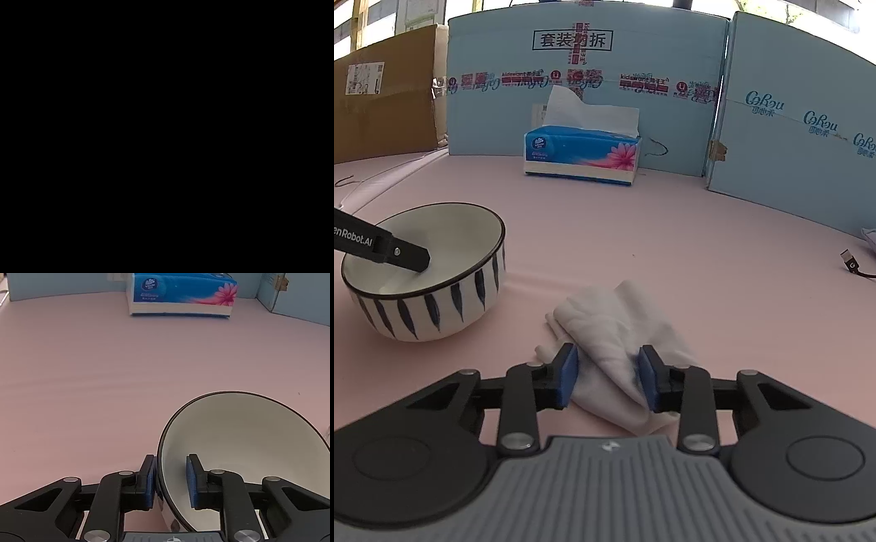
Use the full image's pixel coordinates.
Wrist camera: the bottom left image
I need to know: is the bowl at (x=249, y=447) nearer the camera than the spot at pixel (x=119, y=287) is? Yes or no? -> Yes
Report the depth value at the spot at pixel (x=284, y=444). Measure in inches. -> 6.2 inches
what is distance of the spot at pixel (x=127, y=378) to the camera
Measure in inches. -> 9.5 inches
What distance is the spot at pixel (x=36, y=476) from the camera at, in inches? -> 6.2 inches
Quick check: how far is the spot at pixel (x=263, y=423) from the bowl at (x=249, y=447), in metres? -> 0.019 metres
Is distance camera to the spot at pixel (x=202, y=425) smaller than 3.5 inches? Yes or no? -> No
